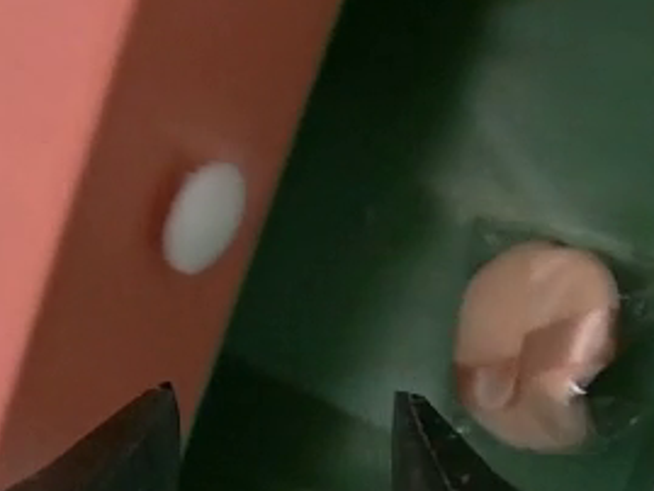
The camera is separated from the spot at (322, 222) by 281 millimeters.
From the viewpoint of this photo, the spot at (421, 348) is 272 millimeters away.
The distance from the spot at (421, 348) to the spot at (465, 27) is 90 millimeters.
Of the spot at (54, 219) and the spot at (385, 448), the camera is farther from the spot at (385, 448).
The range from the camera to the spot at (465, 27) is 266 millimeters.
